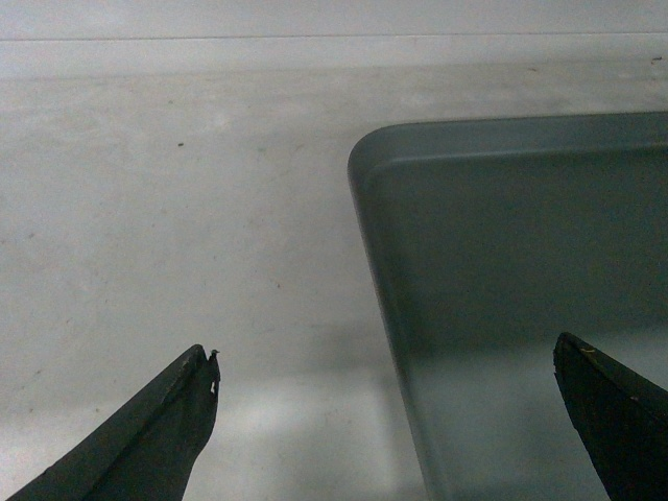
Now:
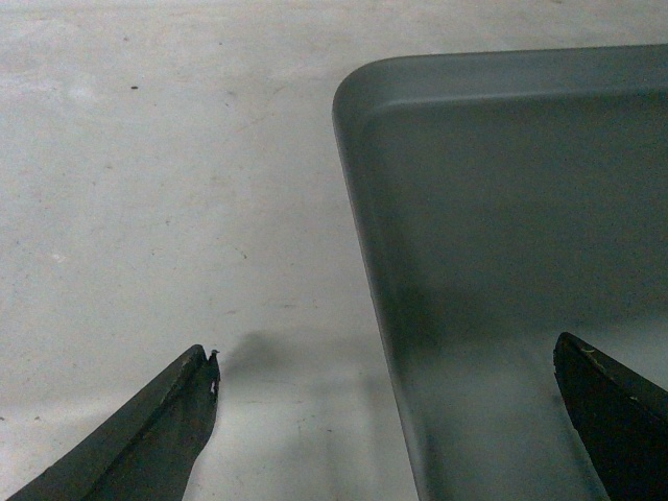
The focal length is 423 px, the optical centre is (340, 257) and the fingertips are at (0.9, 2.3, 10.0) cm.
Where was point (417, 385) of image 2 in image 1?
[419, 382]
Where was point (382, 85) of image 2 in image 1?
[388, 146]
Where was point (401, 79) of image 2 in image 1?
[403, 141]
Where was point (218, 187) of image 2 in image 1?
[254, 229]
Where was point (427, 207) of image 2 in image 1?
[425, 247]
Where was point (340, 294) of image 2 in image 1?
[356, 317]
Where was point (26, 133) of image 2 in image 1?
[96, 183]
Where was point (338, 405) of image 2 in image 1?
[356, 402]
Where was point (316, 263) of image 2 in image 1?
[336, 292]
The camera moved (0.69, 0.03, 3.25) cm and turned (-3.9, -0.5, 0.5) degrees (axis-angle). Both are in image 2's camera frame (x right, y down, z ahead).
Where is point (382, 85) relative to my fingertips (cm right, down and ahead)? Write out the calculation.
Same point in image 1: (388, 146)
Lens distortion: small
Without the rotation = (388, 146) rotated by (3.9, 0.5, -0.5) degrees = (392, 114)
Disparity in y = 114 - 85 = 29 px
Pixels from centre = 114 - 257 = -143 px
Depth = (focal length · move down - pixels from centre · move ahead) / disparity = (423 · 0.03 - (-143) · 3.25) / 29 = (12.69 - (-464.75)) / 29 = 477.44 / 29 = 16.5 cm
Right of the camera = (x - centre x) · depth / focal length = (382 - 340) · 16.5 / 423 = 1.6 cm
Down from the camera = (y - centre y) · depth / focal length = (85 - 257) · 16.5 / 423 = -6.7 cm
From the fingertips = (right, down, depth) - fingertips = (1.6, -6.7, 16.5) - (0.9, 2.3, 10.0) = (0.7, -9.0, 6.5) cm
Between the fingers? no
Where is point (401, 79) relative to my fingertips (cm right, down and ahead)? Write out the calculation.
Same point in image 1: (403, 141)
Lens distortion: small
Without the rotation = (403, 141) rotated by (3.9, 0.5, -0.5) degrees = (407, 109)
Disparity in y = 109 - 79 = 30 px
Pixels from centre = 109 - 257 = -148 px
Depth = (focal length · move down - pixels from centre · move ahead) / disparity = (423 · 0.03 - (-148) · 3.25) / 30 = (12.69 - (-481)) / 30 = 493.69 / 30 = 16.5 cm
Right of the camera = (x - centre x) · depth / focal length = (401 - 340) · 16.5 / 423 = 2.4 cm
Down from the camera = (y - centre y) · depth / focal length = (79 - 257) · 16.5 / 423 = -6.9 cm
From the fingertips = (right, down, depth) - fingertips = (2.4, -6.9, 16.5) - (0.9, 2.3, 10.0) = (1.5, -9.2, 6.5) cm
Between the fingers? no
